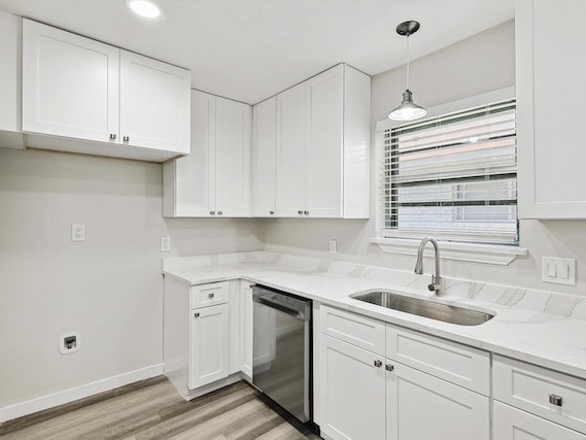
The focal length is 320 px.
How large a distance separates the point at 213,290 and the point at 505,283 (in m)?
1.93

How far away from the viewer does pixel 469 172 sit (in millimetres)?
1937

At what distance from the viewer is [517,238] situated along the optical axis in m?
1.71

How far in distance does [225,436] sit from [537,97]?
2.48 metres

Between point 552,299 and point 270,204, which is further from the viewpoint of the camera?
point 270,204

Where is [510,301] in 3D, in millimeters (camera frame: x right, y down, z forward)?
(1175, 439, 1673)

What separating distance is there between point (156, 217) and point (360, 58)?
2066 millimetres

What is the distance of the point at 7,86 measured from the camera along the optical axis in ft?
5.65

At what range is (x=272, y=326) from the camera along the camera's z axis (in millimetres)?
2251

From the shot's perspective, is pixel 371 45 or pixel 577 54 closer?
pixel 577 54

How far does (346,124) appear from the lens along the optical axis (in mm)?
2244

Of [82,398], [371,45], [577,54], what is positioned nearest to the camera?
[577,54]

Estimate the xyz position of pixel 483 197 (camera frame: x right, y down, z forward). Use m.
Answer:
(1.15, -0.14, 1.88)

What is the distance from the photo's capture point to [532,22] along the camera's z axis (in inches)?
52.6

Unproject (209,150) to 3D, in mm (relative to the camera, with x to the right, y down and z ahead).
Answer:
(-741, -615, 2839)

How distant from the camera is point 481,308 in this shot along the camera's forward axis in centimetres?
165

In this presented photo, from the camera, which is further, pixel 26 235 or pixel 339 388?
pixel 26 235

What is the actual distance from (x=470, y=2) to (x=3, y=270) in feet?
10.5

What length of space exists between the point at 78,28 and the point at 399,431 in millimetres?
2769

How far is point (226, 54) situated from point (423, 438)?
246 centimetres

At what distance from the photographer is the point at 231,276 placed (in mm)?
2529

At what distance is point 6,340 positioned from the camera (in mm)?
2131

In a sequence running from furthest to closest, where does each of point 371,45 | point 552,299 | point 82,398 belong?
point 82,398, point 371,45, point 552,299
